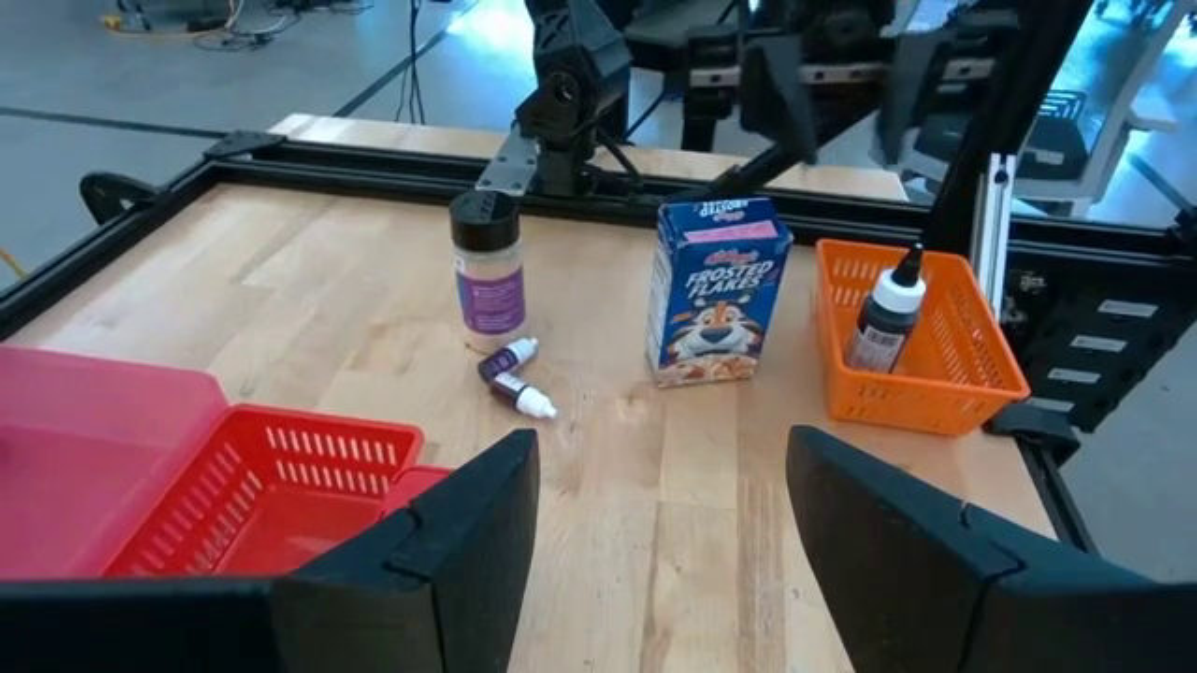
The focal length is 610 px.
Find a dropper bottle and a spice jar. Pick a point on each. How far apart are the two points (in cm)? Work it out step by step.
Dropper bottle: at (883, 318), depth ≈ 37.3 cm
Spice jar: at (489, 266), depth ≈ 39.7 cm
Difference across the image ≈ 25.1 cm
Depth difference = 39.7 − 37.3 = 2.4 cm
Straight-line distance = √(difference across the image² + depth difference²) = √(25.1² + 2.4²) = 25.2 cm
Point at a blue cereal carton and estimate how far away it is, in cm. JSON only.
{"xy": [715, 288], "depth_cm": 37.4}
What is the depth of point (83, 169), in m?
2.31
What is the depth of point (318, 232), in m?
0.56
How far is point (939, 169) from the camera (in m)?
1.65
